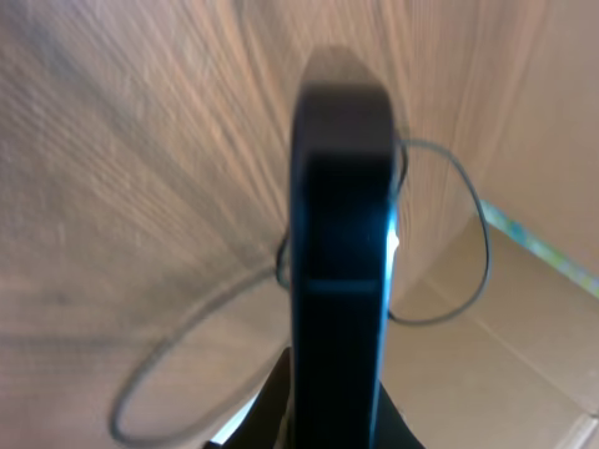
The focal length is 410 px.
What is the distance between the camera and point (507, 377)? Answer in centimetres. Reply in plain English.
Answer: In camera coordinates, point (507, 377) has a depth of 82.6 centimetres.
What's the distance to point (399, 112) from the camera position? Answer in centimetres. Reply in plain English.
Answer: The distance from the camera to point (399, 112) is 36.5 centimetres.
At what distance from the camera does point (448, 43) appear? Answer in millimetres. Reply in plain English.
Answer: Point (448, 43) has a depth from the camera of 350 millimetres.
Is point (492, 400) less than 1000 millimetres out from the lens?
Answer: Yep.
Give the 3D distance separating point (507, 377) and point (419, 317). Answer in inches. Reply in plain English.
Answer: A string stretched from point (507, 377) to point (419, 317) would measure 8.6 inches.
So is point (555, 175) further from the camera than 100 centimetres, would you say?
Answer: Nope.
